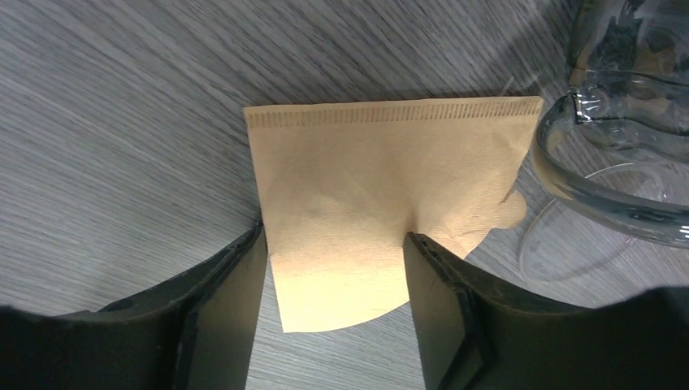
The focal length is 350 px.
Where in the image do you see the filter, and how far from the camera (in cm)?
(382, 162), 13.7 cm

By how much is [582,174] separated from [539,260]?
5.8cm

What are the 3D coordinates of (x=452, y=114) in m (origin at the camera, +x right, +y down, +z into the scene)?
(0.041, -0.031, 0.132)

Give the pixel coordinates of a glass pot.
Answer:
(618, 179)

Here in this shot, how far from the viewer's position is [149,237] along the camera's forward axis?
14.0 centimetres

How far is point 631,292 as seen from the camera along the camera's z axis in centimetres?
24.6

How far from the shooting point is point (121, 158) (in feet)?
0.395

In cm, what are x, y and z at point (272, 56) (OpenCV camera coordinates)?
(-2.3, -4.4, 11.1)

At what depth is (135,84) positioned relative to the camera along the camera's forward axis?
4.26 inches

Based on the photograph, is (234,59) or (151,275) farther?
(151,275)

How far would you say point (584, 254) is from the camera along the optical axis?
0.208m

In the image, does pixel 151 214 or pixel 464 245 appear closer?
pixel 151 214

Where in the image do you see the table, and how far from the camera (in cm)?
(97,122), 11.2 cm

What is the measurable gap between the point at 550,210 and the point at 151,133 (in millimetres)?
184

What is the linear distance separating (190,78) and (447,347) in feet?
0.357

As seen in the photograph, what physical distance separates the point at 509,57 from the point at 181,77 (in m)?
0.114

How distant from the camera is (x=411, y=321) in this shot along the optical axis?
0.211 metres

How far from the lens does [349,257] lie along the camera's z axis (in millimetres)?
161

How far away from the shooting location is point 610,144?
128mm

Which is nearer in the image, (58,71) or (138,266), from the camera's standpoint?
(58,71)
